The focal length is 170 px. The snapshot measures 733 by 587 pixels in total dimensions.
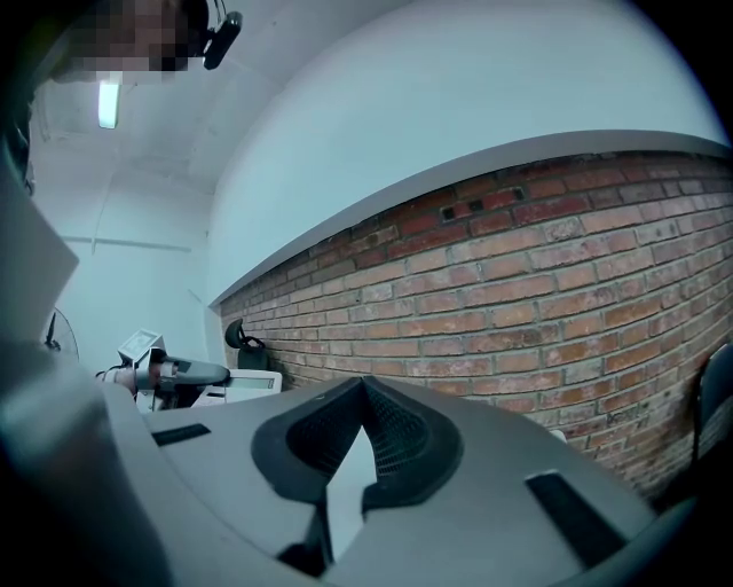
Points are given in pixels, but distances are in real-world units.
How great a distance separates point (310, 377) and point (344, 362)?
0.794ft

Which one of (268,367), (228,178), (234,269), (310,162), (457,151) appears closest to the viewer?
(457,151)

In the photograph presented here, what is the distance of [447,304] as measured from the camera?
0.435 meters

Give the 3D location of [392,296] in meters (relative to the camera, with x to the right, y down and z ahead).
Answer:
(0.080, 0.017, 0.525)

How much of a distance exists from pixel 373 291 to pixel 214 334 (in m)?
2.270

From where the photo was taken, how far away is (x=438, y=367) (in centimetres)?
43.7

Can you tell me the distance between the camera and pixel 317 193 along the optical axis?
0.505 m

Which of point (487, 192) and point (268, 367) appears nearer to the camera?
point (487, 192)

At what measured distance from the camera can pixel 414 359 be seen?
0.477 m

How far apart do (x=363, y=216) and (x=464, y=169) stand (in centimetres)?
30.9

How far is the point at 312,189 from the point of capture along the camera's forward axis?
0.520 m

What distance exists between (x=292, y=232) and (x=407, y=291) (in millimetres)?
453

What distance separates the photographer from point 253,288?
112.6cm

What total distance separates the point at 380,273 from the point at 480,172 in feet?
1.312

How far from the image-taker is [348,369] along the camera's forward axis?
60.9 centimetres

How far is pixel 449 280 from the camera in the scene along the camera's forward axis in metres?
0.433

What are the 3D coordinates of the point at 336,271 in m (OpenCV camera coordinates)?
(-0.116, -0.076, 0.661)

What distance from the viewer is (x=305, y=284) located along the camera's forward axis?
2.520 ft

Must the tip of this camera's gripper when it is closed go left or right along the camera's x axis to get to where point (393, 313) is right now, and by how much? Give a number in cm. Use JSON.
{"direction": "right", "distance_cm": 9.1}

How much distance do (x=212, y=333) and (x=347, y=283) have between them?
2172 mm

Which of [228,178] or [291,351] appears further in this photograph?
[228,178]

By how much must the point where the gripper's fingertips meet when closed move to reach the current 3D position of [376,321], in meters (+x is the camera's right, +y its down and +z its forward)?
(0.040, 0.046, 0.446)

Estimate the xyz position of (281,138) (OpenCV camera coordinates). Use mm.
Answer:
(-450, -811, 685)

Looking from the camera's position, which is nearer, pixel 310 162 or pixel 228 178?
pixel 310 162

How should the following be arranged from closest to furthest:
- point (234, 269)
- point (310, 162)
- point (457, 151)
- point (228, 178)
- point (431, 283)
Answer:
point (457, 151)
point (431, 283)
point (310, 162)
point (234, 269)
point (228, 178)

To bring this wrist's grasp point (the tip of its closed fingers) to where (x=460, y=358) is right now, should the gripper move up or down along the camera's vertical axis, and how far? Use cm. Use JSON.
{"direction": "down", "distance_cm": 12.5}

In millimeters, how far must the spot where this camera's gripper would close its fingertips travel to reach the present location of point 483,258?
434
